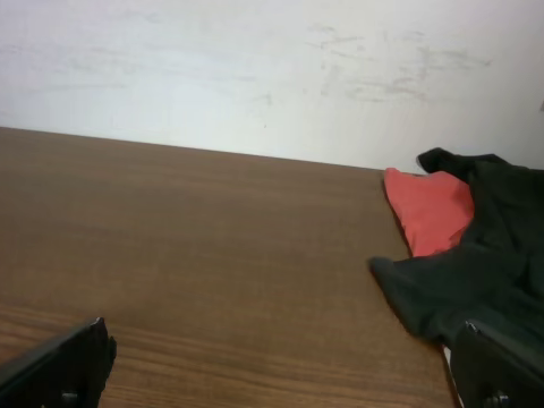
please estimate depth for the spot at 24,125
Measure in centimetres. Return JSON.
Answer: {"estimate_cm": 65.3}
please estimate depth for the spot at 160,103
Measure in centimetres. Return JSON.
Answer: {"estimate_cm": 60.5}
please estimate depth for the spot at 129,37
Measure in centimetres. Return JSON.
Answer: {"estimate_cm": 55.7}
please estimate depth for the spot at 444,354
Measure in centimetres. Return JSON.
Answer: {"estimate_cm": 29.3}
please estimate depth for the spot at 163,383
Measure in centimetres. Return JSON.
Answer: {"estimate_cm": 26.1}
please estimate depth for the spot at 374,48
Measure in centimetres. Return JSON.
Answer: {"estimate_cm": 52.5}
